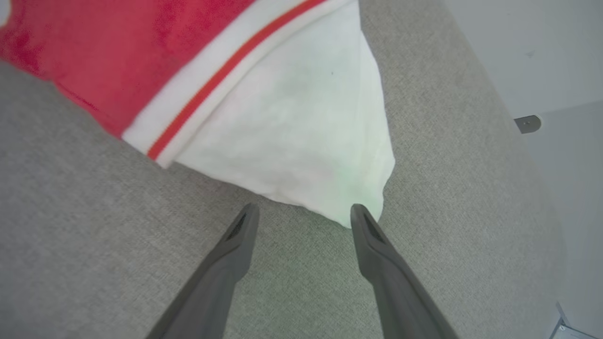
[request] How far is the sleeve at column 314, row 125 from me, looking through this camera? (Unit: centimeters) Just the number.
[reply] 11.1
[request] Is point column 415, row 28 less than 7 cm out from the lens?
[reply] no
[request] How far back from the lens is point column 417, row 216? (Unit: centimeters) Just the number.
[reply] 16.7
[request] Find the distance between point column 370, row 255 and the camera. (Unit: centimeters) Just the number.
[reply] 8.2
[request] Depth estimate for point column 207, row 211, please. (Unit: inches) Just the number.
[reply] 4.9
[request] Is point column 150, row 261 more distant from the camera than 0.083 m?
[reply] yes
